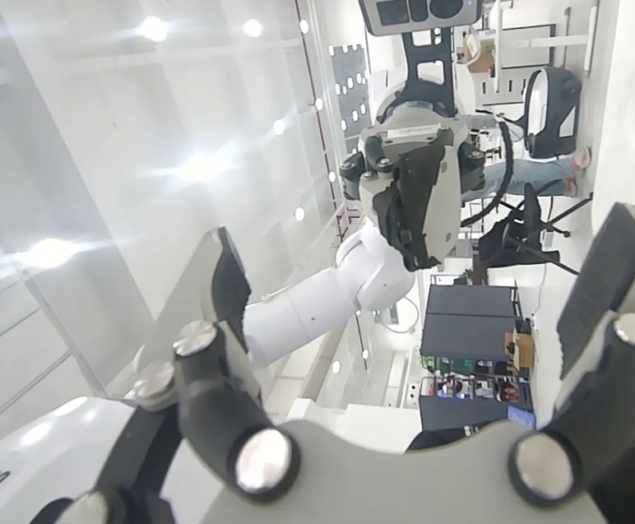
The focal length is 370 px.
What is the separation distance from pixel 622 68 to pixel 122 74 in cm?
511.5

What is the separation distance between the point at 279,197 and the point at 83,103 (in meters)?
2.753

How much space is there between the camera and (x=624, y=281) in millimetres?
66

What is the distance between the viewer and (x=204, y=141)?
17.025 feet

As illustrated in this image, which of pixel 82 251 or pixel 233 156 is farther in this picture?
pixel 233 156

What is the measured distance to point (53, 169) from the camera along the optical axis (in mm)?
4233

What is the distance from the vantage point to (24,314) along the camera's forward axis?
14.712ft

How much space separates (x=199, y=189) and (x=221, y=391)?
214.17 inches

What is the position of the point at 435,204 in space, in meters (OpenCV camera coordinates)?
(0.056, -0.028, 0.165)

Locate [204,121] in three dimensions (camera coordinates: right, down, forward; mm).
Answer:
(-1452, -1926, 5154)

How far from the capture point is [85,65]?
13.603 ft

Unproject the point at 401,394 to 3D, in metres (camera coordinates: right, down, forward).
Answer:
(1.302, 1.908, 5.620)

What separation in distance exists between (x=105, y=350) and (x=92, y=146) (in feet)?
7.513

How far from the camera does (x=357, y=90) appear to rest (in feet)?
21.332

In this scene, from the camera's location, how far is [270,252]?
6255 mm

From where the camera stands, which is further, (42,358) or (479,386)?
(42,358)

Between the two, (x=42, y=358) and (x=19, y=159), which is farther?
(x=42, y=358)

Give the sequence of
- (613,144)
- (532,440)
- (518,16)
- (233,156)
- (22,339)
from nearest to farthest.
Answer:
1. (532,440)
2. (613,144)
3. (518,16)
4. (22,339)
5. (233,156)

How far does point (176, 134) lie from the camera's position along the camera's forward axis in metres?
4.910

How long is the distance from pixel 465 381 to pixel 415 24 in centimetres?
447.5

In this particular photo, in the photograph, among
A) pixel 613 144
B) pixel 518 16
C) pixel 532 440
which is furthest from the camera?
pixel 518 16

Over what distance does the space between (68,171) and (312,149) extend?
3.619m

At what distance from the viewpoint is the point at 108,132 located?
4.382m
